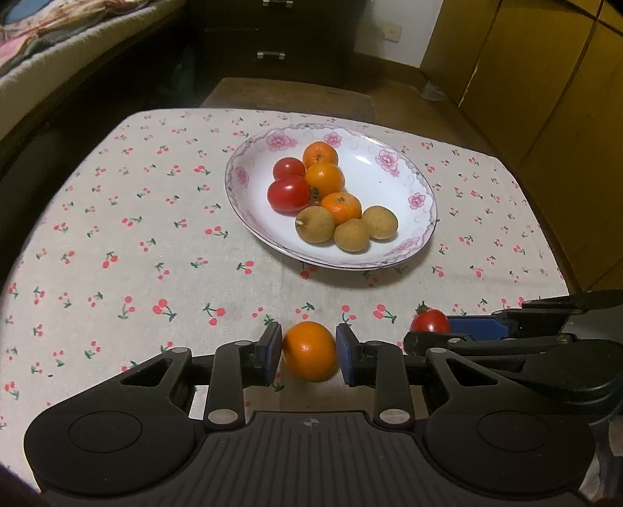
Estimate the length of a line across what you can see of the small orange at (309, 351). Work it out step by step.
Real size ≈ 3.4 cm
Edges: (306, 321), (313, 382)
Size in pixels = sqrt((313 - 306)^2 + (382 - 321)^2) = 61 px
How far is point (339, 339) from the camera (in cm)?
13.6
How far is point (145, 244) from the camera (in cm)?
21.2
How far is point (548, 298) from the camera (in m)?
0.15
